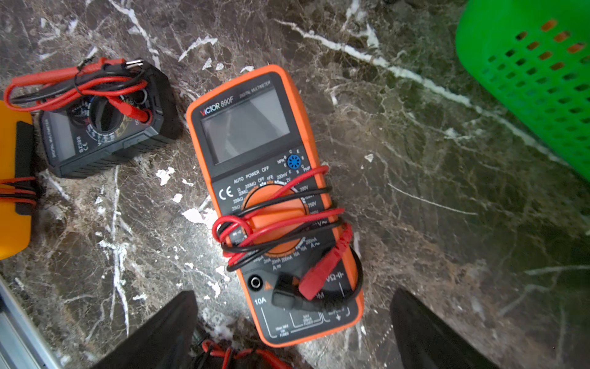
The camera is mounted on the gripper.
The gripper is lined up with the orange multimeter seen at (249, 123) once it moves 3.0 cm left and 6.0 cm up.
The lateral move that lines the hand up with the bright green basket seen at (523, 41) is 12.2 cm right.
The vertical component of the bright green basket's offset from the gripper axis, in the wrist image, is 10.3 cm up.
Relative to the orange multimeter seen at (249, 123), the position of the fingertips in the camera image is lower.
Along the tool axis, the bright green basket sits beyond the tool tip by 6.8 cm.
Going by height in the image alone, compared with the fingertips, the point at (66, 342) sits lower.
